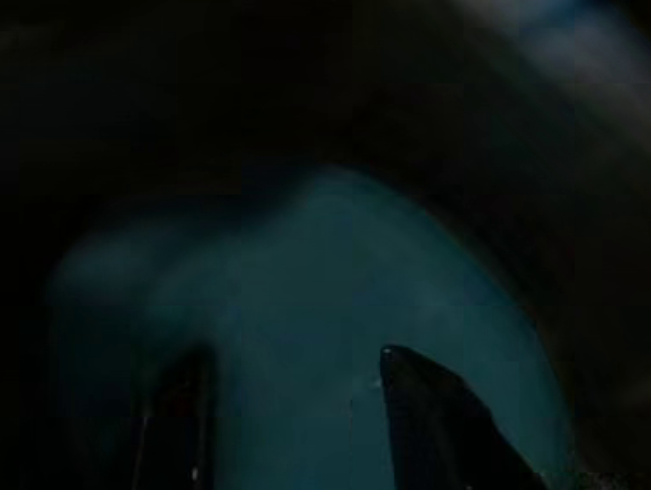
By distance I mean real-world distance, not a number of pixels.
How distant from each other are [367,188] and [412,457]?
22.9cm

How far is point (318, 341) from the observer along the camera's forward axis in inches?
10.53

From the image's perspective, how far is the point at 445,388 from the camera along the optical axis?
95mm

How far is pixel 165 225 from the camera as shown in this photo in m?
0.262

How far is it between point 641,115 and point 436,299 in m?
0.145

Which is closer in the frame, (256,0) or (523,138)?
(256,0)

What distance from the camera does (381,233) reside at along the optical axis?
1.006 ft

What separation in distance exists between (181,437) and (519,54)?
326 mm

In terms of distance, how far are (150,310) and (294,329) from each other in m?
0.055

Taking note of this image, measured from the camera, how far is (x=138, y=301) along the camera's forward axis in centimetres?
24.8

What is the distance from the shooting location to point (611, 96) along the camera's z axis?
0.358m

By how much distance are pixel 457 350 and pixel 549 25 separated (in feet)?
0.588

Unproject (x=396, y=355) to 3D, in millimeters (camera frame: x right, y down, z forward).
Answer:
(12, 19, 124)

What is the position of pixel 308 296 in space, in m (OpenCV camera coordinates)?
(-0.008, 0.020, 0.276)

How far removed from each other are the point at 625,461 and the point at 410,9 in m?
0.280

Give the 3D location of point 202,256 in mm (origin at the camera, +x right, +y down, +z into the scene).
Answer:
(-48, 4, 262)

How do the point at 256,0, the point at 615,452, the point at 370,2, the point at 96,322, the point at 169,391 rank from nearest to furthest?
the point at 169,391 → the point at 96,322 → the point at 256,0 → the point at 370,2 → the point at 615,452

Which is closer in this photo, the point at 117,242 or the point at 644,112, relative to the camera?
the point at 117,242

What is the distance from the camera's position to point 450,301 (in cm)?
30.2

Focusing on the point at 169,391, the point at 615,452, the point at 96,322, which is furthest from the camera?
the point at 615,452

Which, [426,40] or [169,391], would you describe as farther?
[426,40]

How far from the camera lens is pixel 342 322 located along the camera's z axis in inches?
10.90

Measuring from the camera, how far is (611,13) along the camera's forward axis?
372 millimetres
